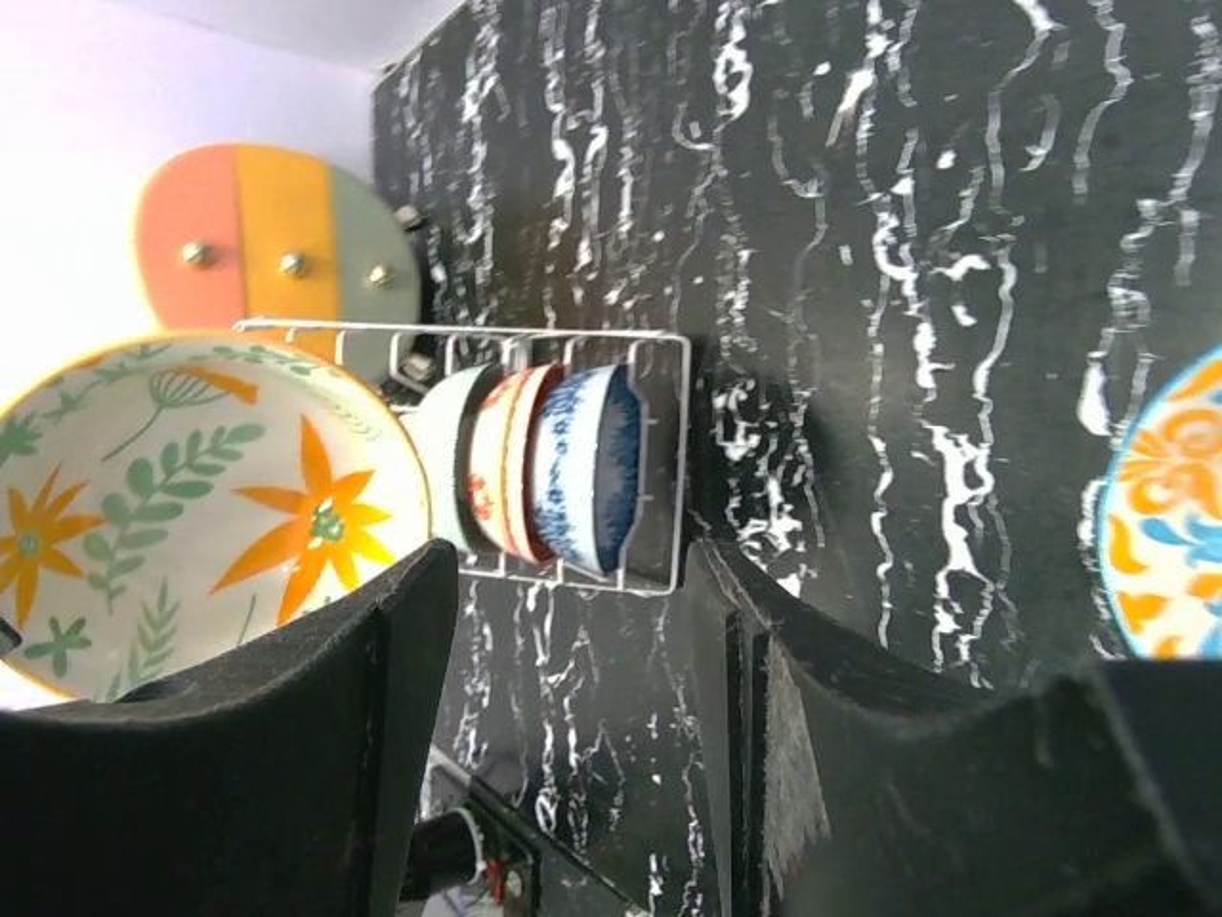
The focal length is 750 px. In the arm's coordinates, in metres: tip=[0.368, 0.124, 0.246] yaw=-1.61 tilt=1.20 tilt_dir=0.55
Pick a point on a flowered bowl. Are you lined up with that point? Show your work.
Flowered bowl: pixel (205, 482)
Going straight down, the gripper lands at: (1070, 514)
Gap right in the picture ≈ -0.149 m
Gap up in the picture ≈ 0.012 m
Picture right, in the arm's axes = (cos(yaw), sin(yaw)) = (cos(-1.61), sin(-1.61)) = (-0.039, -0.999)
Picture up, in the arm's axes = (-sin(yaw), cos(yaw)) = (0.999, -0.039)
Move = gap right · picture right + gap up · picture up = -0.149 · (-0.039, -0.999) + 0.012 · (0.999, -0.039) = (0.018, 0.148) m
Target = tip + move = (0.368, 0.124) + (0.018, 0.148) = (0.386, 0.272) m
Length of the move = √(0.018² + 0.148²) = 0.149 m
Lined up (within 0.02 m)? 0.149 ≥ 0.02, so no
